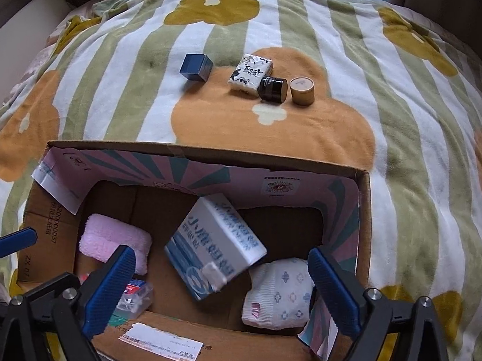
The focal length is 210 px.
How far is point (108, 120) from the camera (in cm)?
31.5
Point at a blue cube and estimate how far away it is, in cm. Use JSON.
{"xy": [197, 66], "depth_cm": 29.0}
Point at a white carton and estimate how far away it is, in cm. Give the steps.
Position in the image: (212, 245)
Opposite edges: (186, 216), (233, 277)
Apparent size = √((233 - 186)² + (277 - 216)²) = 77 px
Actual size ≈ 6.9 cm
Distance from the camera = focal length × actual size / apparent size = 210 × 6.9 / 77 = 18.8 cm
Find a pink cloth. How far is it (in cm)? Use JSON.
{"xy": [104, 234], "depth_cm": 20.9}
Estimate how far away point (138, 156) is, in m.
0.168
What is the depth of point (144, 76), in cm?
33.3
